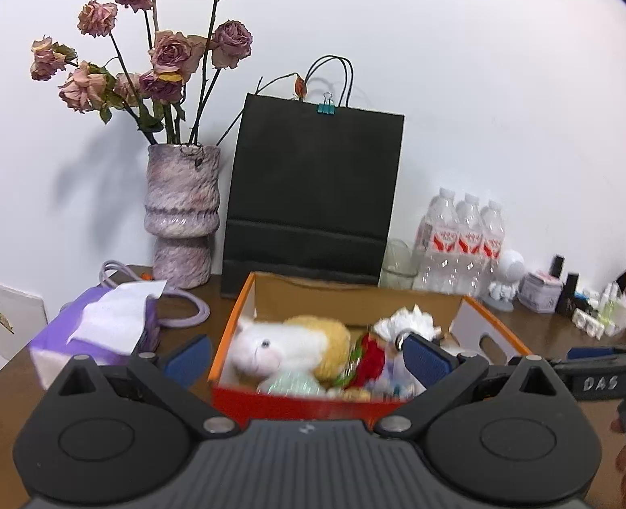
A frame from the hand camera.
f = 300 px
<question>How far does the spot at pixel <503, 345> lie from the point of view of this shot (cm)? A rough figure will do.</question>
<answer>Depth: 31 centimeters.</answer>
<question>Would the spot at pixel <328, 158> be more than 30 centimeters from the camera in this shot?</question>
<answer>Yep.</answer>
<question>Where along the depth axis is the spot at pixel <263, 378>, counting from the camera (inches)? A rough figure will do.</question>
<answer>The depth is 10 inches.</answer>
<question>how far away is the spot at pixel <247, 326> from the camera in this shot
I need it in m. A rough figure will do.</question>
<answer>Roughly 0.26 meters from the viewpoint.</answer>
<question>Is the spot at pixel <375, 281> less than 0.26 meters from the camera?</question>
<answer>Nope.</answer>
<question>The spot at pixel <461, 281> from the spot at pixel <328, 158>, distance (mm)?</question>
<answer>My estimate is 388 millimeters.</answer>
